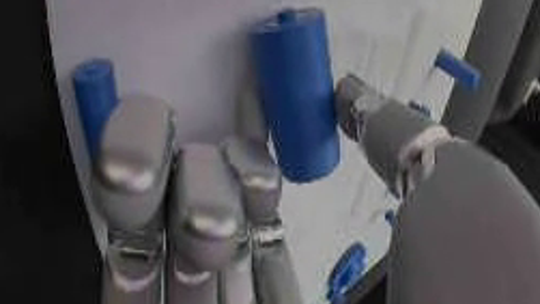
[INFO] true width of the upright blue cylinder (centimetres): 3
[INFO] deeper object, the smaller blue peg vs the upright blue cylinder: upright blue cylinder
